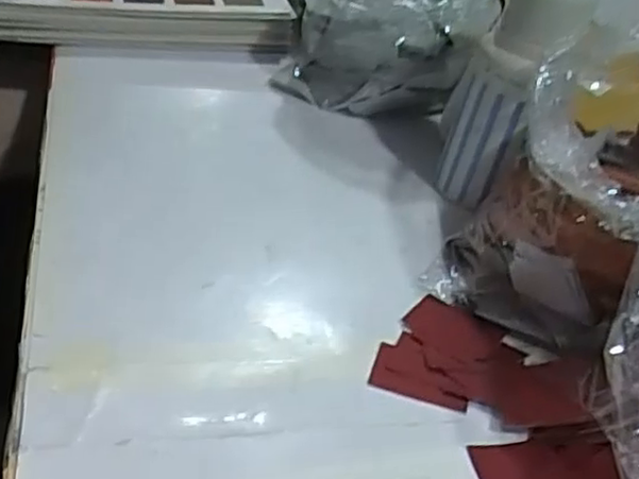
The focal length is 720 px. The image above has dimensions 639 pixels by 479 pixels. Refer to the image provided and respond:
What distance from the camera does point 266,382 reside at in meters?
0.475

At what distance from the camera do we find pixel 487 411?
1.651 ft

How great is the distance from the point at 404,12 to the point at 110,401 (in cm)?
46.9

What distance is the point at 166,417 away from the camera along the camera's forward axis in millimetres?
437

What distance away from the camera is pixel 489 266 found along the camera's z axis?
58.4 cm

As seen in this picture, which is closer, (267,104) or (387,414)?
(387,414)

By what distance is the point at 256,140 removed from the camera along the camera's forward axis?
727 mm

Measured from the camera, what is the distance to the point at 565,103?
1.809ft

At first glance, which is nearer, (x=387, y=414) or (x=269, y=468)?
(x=269, y=468)

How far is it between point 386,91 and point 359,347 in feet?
1.062

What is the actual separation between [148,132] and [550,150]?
427mm

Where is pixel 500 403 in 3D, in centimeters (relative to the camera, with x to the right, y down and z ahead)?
(12.0, 11.0, 50.5)

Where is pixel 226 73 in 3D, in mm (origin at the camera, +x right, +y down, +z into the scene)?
(-109, -194, 831)

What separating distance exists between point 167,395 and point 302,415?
0.284 ft

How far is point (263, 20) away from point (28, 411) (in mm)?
577

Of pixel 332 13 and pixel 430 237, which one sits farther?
pixel 332 13

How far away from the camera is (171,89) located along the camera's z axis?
787mm

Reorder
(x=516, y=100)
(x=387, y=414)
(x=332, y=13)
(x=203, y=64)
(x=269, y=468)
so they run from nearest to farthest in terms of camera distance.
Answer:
(x=269, y=468) → (x=387, y=414) → (x=516, y=100) → (x=332, y=13) → (x=203, y=64)

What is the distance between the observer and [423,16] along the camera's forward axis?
2.319 ft

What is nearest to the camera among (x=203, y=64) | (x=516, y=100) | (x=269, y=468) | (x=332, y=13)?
(x=269, y=468)

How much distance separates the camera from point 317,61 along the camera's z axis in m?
0.807

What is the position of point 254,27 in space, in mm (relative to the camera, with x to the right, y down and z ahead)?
(-80, -258, 863)

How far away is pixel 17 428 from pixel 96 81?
0.482 metres
